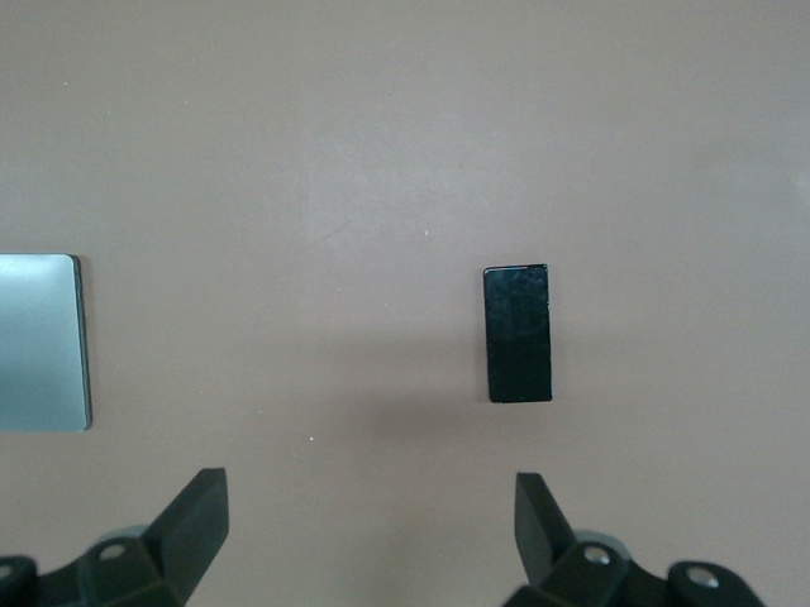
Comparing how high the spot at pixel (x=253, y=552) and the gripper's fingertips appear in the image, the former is lower.
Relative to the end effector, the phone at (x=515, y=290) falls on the right.
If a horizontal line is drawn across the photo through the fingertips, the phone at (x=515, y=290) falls above it.
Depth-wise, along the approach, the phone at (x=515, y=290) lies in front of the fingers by 39 cm.
